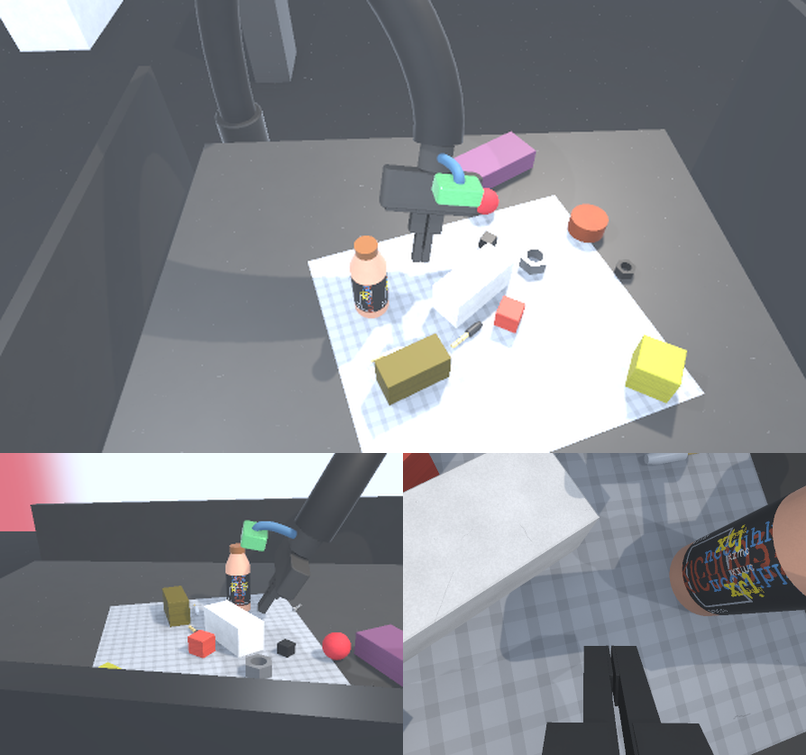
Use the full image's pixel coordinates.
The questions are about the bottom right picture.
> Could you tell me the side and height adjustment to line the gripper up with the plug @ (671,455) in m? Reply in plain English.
0.046 meters to the right and 0.097 meters up.
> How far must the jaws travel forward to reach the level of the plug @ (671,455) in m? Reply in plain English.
0.089 meters along the approach axis.
